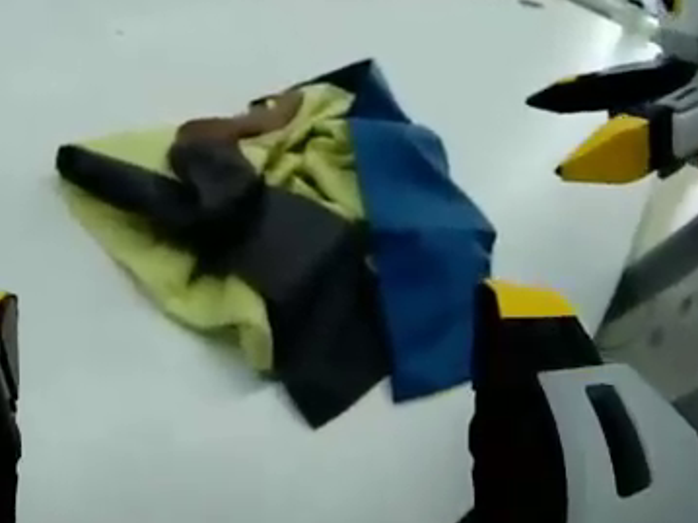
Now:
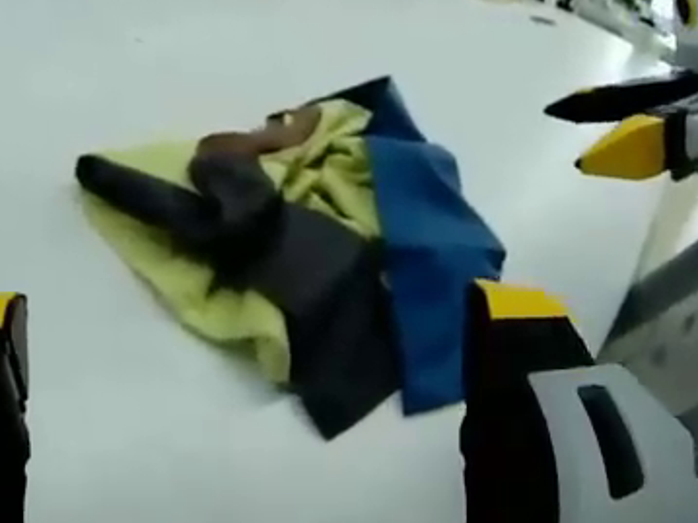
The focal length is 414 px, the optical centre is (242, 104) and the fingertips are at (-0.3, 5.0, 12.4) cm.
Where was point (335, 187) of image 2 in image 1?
[318, 170]
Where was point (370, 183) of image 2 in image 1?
[353, 166]
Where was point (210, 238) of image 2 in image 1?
[190, 223]
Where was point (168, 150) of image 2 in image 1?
[147, 138]
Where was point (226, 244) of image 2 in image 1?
[205, 228]
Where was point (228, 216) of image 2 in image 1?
[207, 202]
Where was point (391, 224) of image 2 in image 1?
[376, 206]
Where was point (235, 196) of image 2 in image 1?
[214, 181]
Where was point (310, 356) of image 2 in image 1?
[293, 342]
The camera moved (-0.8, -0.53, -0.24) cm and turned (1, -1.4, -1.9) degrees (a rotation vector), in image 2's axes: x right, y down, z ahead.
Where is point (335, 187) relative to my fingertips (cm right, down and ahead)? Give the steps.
Same point in image 1: (318, 170)
Lens distortion: too large to triangulate
Estimated depth ~ 27.9 cm
Right of the camera ~ 6.5 cm
Down from the camera ~ 5.8 cm
Offset = (right, down, depth) - fingertips = (6.5, 5.8, 27.9) - (-0.3, 5.0, 12.4) = (6.8, 0.8, 15.5) cm
Between the fingers? no
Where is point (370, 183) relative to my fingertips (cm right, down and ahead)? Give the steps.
Same point in image 1: (353, 166)
Lens distortion: small
Without the rotation = (353, 166) rotated by (-1, 1.4, 1.9) degrees = (362, 178)
Shift in x = 362 - 370 = -8 px, too small to triangulate
Estimated depth ~ 27.8 cm
Right of the camera ~ 9.0 cm
Down from the camera ~ 5.6 cm
Offset = (right, down, depth) - fingertips = (9.0, 5.6, 27.8) - (-0.3, 5.0, 12.4) = (9.3, 0.6, 15.4) cm
Between the fingers? no
